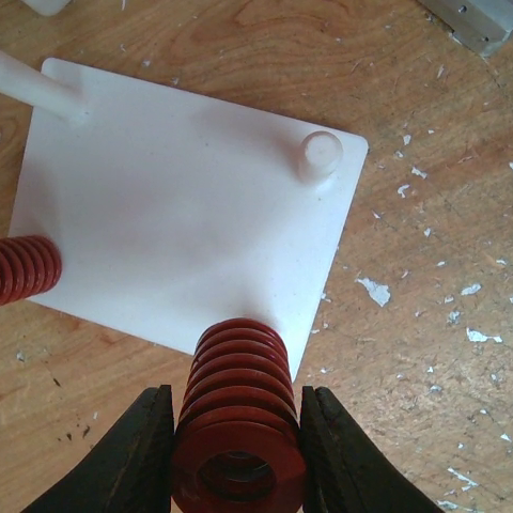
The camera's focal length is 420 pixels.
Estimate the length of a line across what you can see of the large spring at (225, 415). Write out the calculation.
True size ≈ 2.6 cm
Opposite edges: (180, 415), (296, 415)
Size in the image = 296 - 180 = 116 px
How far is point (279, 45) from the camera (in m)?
0.197
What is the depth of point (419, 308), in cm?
20.0
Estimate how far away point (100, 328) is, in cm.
22.6
